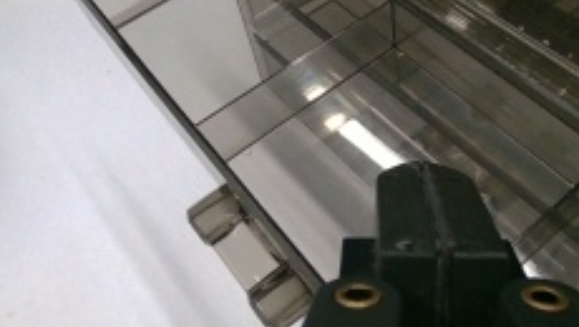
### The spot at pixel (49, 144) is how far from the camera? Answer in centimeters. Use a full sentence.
Looking through the camera, the spot at pixel (49, 144) is about 26.7 centimeters away.

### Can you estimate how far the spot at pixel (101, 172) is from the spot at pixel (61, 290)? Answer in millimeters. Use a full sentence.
The spot at pixel (61, 290) and the spot at pixel (101, 172) sit about 54 millimeters from each other.

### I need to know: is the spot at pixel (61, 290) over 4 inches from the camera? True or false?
true

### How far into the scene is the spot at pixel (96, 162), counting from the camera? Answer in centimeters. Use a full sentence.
The spot at pixel (96, 162) sits 25.4 centimeters from the camera.

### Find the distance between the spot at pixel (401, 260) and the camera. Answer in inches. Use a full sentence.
In camera coordinates, the spot at pixel (401, 260) has a depth of 2.9 inches.

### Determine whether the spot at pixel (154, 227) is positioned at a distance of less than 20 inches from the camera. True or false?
true

